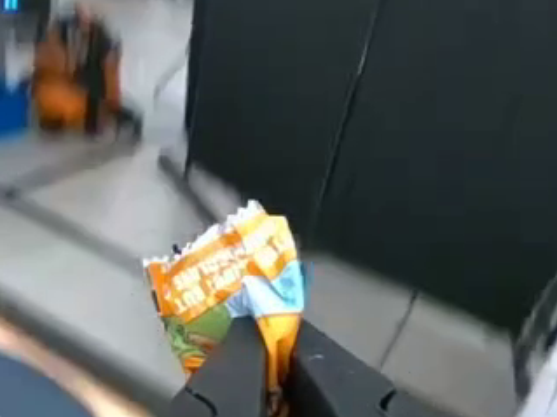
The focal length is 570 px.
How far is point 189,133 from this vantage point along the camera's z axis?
266.6 cm

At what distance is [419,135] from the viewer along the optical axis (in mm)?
2026

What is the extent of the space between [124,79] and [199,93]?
1390 millimetres

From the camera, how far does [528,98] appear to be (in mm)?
1829

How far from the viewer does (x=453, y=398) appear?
5.801 feet

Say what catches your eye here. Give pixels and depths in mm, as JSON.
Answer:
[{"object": "orange-wrapped granola bar", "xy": [227, 290], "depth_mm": 103}]

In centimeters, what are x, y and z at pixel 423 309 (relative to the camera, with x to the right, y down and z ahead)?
(53.4, 38.1, 216.6)

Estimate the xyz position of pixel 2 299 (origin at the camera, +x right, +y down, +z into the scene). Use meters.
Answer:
(-0.239, 0.078, 0.463)

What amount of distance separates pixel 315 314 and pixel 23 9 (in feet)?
9.084

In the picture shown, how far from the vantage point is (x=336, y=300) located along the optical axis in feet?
6.837

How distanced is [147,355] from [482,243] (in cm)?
119.7

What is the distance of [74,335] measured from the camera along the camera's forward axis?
1.466ft

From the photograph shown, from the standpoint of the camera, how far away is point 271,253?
0.106 m

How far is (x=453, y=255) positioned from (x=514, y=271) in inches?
7.95

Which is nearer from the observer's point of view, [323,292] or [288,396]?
[288,396]

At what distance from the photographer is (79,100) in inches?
106.95

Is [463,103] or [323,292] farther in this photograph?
[323,292]

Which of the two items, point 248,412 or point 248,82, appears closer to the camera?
point 248,412
